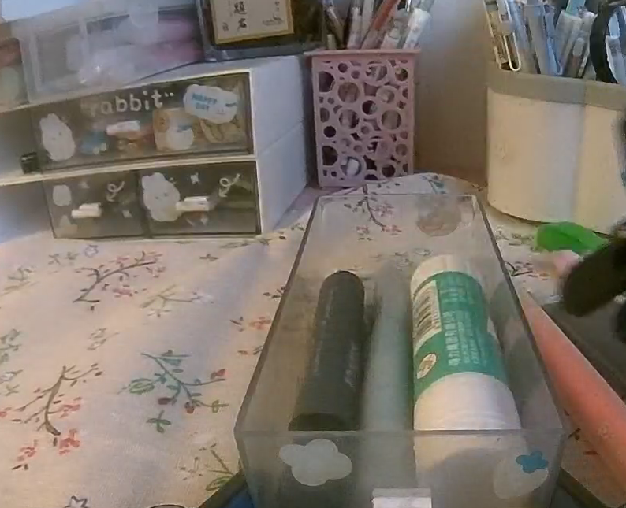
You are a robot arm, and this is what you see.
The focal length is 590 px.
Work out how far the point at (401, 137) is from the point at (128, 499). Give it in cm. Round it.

30

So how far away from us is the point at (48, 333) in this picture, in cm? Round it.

25

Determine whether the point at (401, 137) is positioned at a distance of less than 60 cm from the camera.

Yes.

